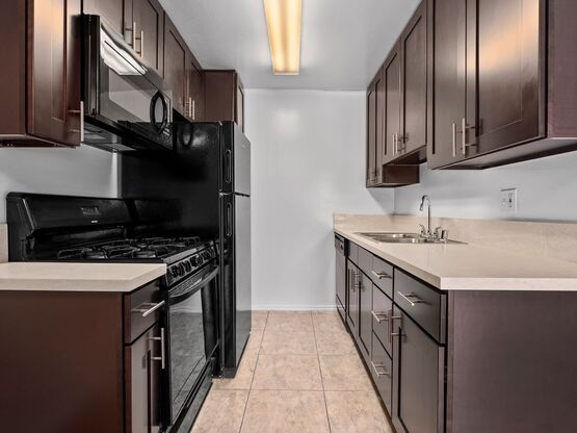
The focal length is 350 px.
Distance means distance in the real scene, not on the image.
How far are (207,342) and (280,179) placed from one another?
204cm

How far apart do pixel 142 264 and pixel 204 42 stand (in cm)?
195

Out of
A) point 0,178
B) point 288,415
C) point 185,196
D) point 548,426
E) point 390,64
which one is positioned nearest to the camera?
point 548,426

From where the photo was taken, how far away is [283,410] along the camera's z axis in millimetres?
1909

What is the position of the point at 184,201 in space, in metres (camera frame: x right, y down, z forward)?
(-0.67, -0.10, 2.26)

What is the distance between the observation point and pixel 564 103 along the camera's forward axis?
1037 millimetres

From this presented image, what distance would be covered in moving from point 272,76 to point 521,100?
2.49m

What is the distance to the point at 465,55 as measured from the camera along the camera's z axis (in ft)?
4.93

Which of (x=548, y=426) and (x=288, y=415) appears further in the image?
(x=288, y=415)

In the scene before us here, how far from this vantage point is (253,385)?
85.3 inches

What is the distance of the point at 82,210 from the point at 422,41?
2087mm

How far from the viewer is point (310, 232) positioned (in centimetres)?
368

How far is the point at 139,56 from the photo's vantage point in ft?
5.54

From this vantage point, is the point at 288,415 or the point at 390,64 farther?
the point at 390,64

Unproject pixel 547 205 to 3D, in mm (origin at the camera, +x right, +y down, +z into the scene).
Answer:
(1109, -47, 1496)

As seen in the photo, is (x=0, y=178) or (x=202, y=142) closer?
(x=0, y=178)

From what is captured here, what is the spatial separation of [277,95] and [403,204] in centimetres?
171

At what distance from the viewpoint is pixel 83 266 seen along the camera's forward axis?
1324 millimetres

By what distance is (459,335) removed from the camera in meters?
1.09

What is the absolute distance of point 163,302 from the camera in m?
1.38

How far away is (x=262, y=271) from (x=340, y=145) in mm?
1564

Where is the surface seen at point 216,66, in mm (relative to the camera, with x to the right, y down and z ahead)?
(-623, -1304, 3032)

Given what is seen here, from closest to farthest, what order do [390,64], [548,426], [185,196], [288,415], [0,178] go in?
[548,426] → [0,178] → [288,415] → [185,196] → [390,64]
